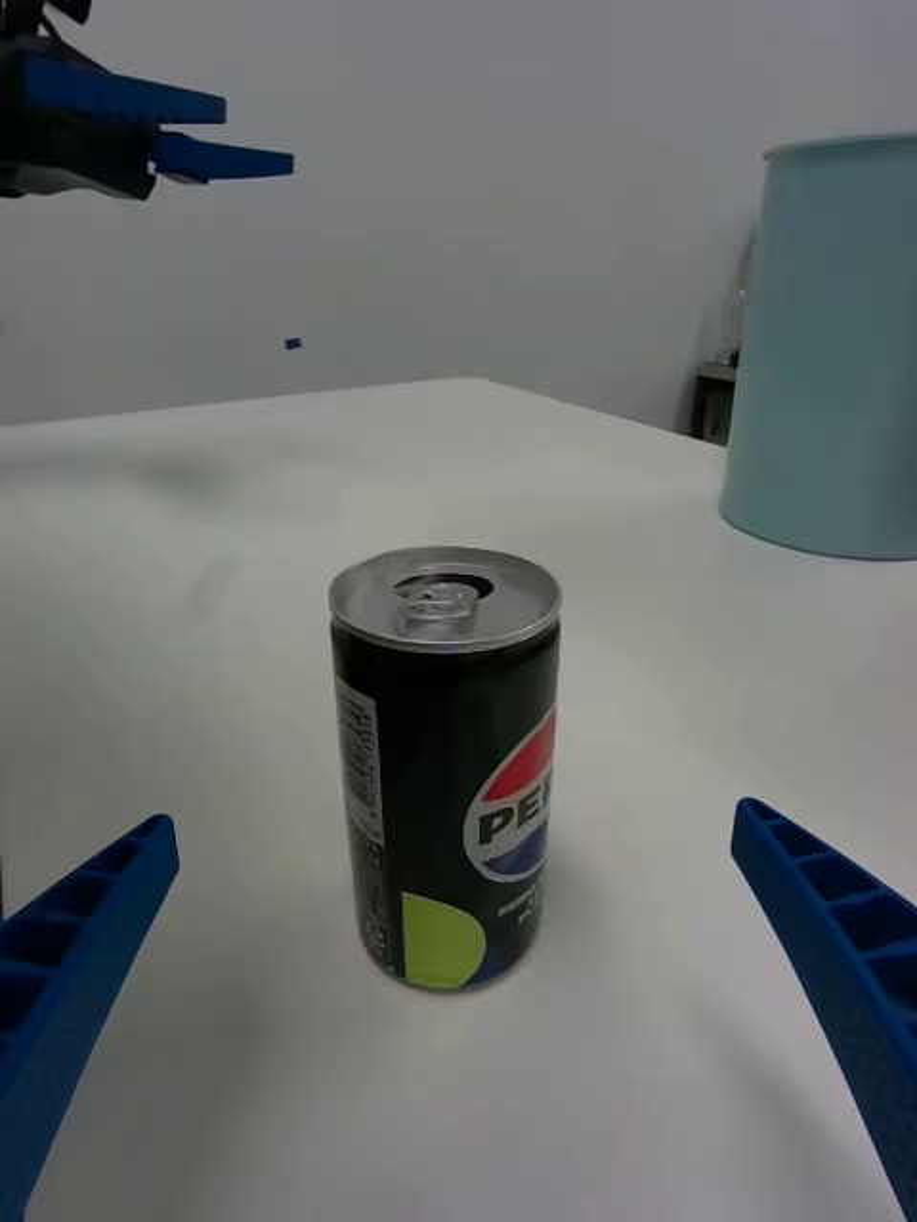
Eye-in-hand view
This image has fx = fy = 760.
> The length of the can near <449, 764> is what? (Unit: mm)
around 113 mm
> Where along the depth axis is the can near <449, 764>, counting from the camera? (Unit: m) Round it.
Estimated at 0.16 m.
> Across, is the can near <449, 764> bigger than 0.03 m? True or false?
true
